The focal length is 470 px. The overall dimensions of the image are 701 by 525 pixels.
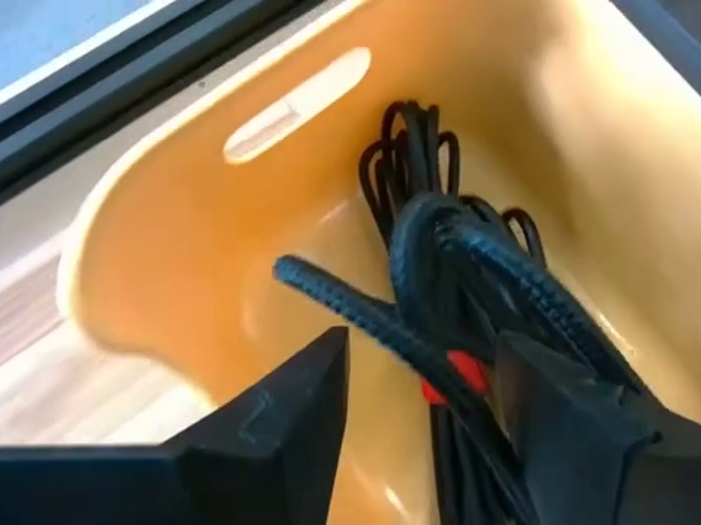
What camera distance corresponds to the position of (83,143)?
0.612ft

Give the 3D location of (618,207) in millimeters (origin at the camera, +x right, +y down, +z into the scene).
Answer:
(88, -18, 150)

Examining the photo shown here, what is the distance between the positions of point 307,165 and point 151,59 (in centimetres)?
7.8

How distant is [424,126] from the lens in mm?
158

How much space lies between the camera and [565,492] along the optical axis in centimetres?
7.2

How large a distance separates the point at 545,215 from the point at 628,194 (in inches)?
1.42

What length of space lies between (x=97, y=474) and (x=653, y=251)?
16.4 centimetres

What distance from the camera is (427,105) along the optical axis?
16.8 centimetres

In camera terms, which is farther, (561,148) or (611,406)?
(561,148)

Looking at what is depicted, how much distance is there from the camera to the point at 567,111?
143 millimetres

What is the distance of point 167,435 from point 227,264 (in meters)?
0.064

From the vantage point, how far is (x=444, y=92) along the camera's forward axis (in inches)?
6.56

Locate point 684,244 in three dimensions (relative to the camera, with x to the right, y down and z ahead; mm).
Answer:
(102, -6, 137)

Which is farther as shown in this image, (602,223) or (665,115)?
(602,223)

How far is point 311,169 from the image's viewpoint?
0.163 m

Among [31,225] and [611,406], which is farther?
[31,225]

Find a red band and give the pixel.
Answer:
(468, 374)

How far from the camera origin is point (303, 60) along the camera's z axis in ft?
0.393
